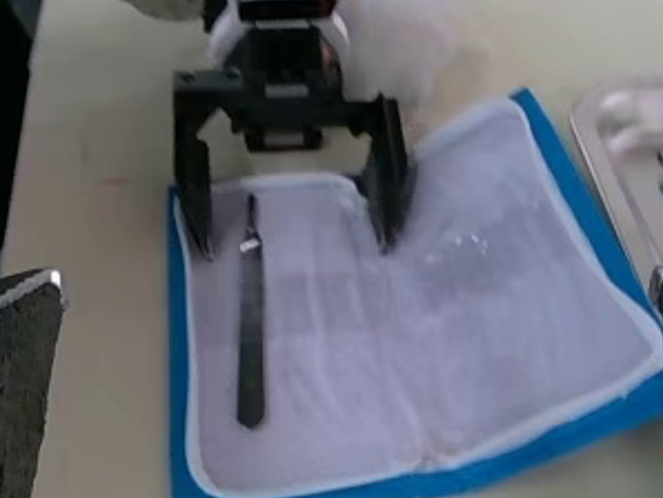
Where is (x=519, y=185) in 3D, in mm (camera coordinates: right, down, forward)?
(80, -27, 377)

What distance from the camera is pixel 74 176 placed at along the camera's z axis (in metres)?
0.39

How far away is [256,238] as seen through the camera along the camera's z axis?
0.37m

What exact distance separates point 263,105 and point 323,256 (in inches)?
3.07

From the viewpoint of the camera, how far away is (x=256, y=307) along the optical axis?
0.34 m

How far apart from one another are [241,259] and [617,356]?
0.15 metres

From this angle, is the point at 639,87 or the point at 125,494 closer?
the point at 125,494

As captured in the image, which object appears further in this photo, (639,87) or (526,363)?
(639,87)

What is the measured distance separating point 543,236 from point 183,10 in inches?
8.23

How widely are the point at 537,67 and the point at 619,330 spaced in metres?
0.20

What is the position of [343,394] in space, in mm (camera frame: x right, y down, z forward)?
(4, 53, 319)

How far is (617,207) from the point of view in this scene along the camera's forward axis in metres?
0.39

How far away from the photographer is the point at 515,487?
305 mm

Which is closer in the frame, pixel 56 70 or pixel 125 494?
pixel 125 494

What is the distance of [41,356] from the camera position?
9.1cm

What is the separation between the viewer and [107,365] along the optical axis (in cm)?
32.4

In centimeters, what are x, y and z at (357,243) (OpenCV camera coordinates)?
(1.0, -0.2, 37.5)

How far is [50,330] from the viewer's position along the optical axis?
3.71 inches

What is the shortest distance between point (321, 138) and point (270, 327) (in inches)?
4.63

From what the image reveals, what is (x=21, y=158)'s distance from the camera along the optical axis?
39.6 cm

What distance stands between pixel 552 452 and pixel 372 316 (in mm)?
87
